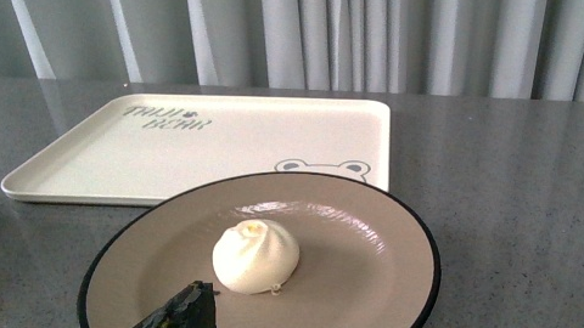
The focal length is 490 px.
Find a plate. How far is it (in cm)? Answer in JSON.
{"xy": [358, 297], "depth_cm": 31.3}
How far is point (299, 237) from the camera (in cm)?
36.3
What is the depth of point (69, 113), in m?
0.62
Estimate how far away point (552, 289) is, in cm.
35.6
